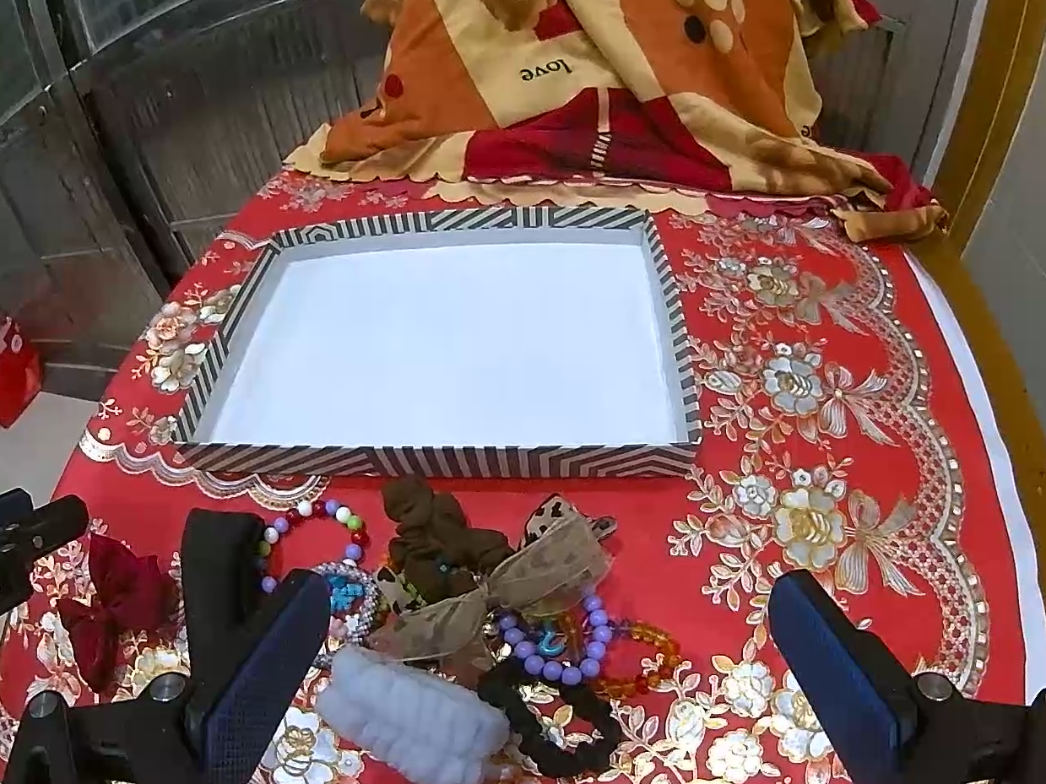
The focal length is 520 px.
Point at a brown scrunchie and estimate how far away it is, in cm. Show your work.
Pixel: (436, 549)
Endpoints: (395, 567), (461, 507)
Size in pixels = √((461 − 395)² + (567 − 507)²) = 89 px
True size ≈ 4.6 cm
Distance from the camera = focal length × true size ÷ size in pixels = 520 × 4.6 ÷ 89 = 26.9 cm
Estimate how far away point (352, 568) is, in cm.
25.2
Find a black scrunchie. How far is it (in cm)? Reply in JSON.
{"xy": [501, 683], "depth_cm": 21.9}
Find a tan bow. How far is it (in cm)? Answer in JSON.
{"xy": [567, 557], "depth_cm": 23.4}
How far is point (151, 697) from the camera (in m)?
0.059
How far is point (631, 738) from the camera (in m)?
0.215
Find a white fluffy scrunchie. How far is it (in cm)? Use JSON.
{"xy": [421, 725], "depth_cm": 19.0}
